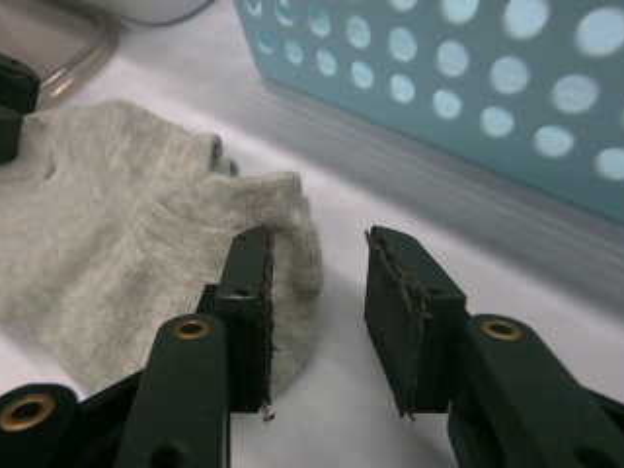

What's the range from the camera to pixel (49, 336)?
It's roughly 12.3 cm from the lens.

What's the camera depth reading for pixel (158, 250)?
Looks like 12.0 cm.

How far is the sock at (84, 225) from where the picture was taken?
It's 13.9 cm away.

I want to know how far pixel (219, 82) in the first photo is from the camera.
About 18.5 cm.

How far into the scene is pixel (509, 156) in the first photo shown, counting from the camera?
Pixel (509, 156) in the first photo shown sits about 12.6 cm away.

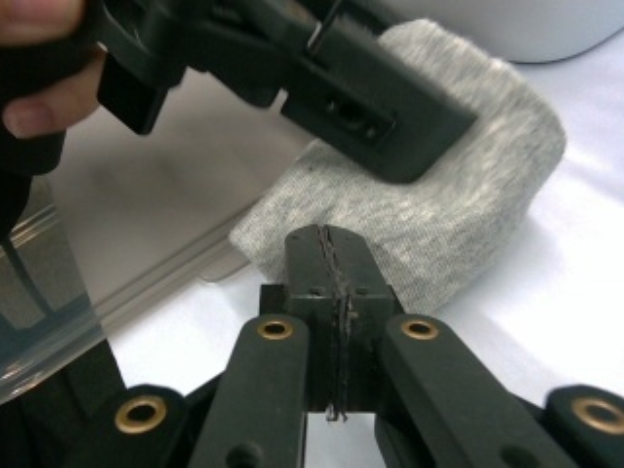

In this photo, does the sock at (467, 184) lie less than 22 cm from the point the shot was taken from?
yes

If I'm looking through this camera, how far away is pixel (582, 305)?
I'd say 11.2 cm.

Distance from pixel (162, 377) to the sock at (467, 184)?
I get 9.7 cm.

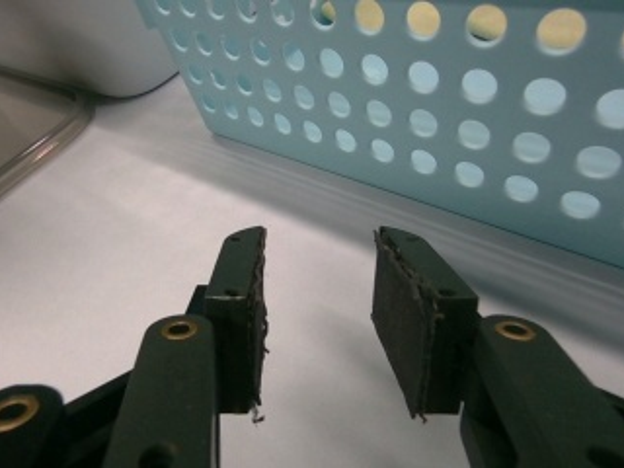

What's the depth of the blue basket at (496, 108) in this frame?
Maybe 11.1 cm.

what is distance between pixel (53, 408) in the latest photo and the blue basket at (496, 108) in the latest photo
Around 11.3 cm, point to point.

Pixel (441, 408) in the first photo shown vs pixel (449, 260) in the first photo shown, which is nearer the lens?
Pixel (441, 408) in the first photo shown is in front.

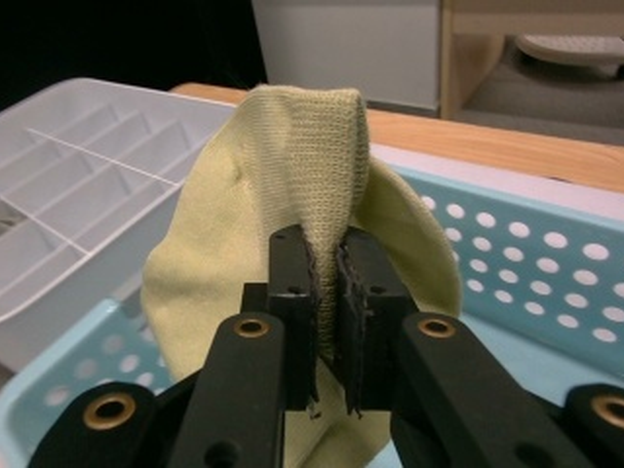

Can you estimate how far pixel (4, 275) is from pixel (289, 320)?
It's about 32.0 cm.

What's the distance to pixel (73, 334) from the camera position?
That's 18.0 cm.

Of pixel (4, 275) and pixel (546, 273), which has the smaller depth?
The nearer one is pixel (546, 273).

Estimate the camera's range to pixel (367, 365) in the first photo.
It's about 11.1 cm away.

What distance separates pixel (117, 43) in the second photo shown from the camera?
Close to 7.5 cm.

